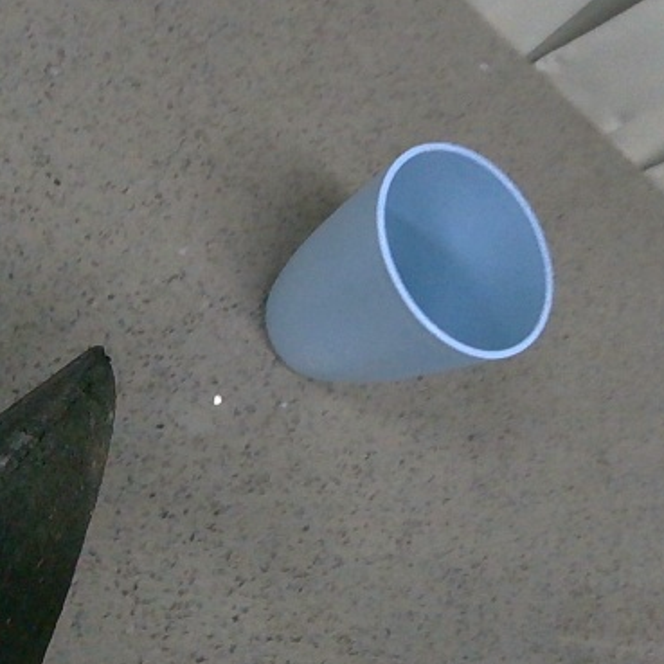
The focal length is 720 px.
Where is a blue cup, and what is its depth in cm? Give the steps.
Pixel: (425, 278)
Endpoints: (272, 289), (542, 235)
Span in pixels = √((542 − 272)² + (289 − 235)²) = 275 px
Physical span ≈ 11.0 cm
Depth = focal length × physical span / span in pixels = 720 × 11.0 / 275 = 28.8 cm
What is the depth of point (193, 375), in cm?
28.6
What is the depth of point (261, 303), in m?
0.32
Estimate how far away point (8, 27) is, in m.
0.29
